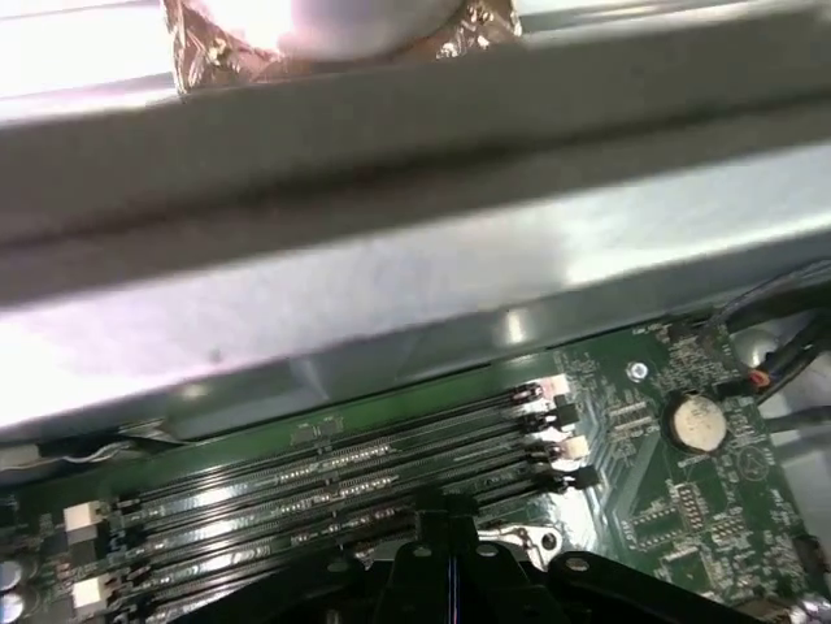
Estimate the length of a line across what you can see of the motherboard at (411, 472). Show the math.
True size ≈ 24.9 cm
Edge pixels: (80, 473), (781, 471)
Size in pixels = √((781 - 80)² + (473 - 471)²) = 701 px
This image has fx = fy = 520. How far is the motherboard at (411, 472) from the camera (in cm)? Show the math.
Depth = focal length × true size / size in pixels = 520 × 24.9 / 701 = 18.5 cm
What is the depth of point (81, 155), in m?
0.03
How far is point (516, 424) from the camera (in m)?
0.18
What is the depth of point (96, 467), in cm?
16.4
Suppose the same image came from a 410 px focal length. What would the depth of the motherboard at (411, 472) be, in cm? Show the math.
Depth = focal length × true size / size in pixels = 410 × 24.9 / 701 = 14.6 cm
